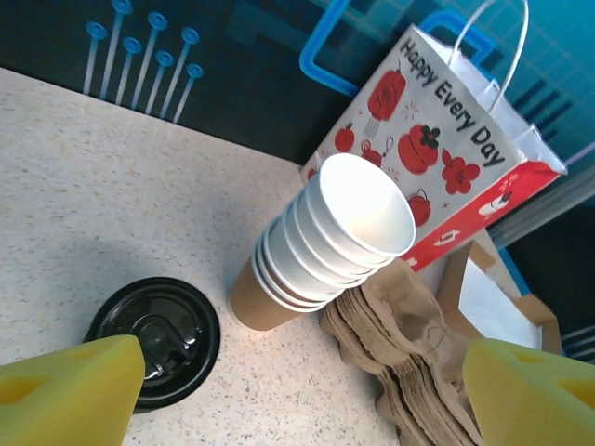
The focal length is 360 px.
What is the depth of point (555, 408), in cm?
6.2
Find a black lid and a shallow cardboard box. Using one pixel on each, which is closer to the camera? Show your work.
Black lid: pixel (172, 320), depth ≈ 27.9 cm
Shallow cardboard box: pixel (530, 306), depth ≈ 65.6 cm
Comparison: 27.9 < 65.6
Closer to the camera: black lid
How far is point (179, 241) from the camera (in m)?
0.396
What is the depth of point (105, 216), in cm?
36.7
